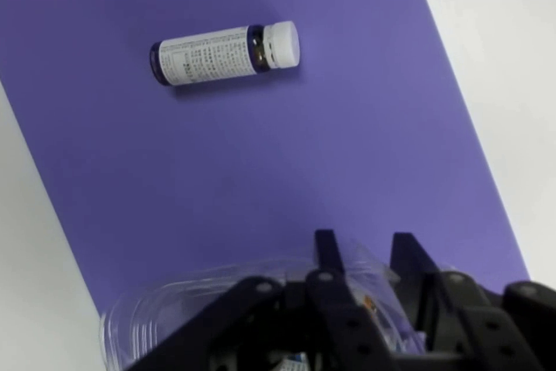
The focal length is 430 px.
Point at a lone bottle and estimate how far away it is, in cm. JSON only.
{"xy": [212, 58], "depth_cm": 22.3}
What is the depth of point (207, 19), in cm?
24.6
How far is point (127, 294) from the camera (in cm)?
28.8
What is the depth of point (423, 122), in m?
0.225
